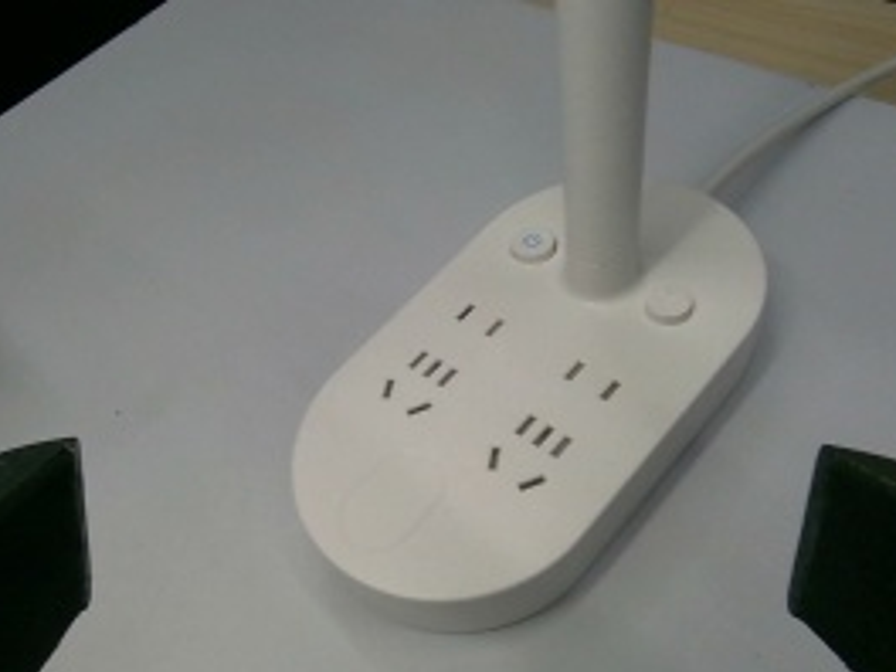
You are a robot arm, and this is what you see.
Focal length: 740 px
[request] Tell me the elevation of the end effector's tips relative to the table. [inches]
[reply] roughly 4.9 in
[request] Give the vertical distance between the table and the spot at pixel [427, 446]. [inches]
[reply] roughly 1.2 in
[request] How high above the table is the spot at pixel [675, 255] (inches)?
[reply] roughly 1.2 in
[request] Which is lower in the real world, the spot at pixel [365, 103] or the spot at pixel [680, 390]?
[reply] the spot at pixel [365, 103]
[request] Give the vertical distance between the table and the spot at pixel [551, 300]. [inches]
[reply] roughly 1.2 in
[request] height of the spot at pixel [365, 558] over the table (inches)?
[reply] roughly 1.2 in
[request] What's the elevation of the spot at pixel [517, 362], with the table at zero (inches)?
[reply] roughly 1.2 in
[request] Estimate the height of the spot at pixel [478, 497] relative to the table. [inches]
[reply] roughly 1.2 in
